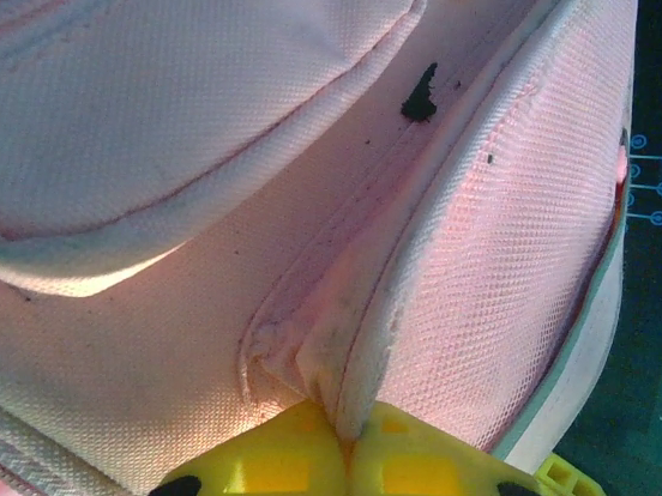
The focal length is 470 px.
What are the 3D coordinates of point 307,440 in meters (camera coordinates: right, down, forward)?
(-0.004, 0.030, 0.073)

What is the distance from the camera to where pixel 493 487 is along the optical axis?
0.199ft

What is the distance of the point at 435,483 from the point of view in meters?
0.069

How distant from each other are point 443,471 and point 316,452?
0.063 feet

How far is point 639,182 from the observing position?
578 mm

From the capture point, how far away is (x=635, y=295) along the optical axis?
1.911 feet

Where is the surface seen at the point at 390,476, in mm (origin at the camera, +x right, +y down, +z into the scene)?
(9, 33, 66)

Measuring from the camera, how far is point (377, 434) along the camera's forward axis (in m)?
0.074

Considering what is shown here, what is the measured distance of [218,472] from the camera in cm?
6.5

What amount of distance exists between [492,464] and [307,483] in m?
0.027

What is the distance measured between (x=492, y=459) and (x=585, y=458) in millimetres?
690

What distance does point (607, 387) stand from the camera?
1.976 feet

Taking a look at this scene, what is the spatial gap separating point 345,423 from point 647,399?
0.663 metres

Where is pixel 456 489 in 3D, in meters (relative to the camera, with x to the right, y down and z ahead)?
(0.017, 0.033, 0.063)

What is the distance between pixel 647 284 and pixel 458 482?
0.638m

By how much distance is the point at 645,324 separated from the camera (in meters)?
0.576

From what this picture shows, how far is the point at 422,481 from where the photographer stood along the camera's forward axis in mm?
70
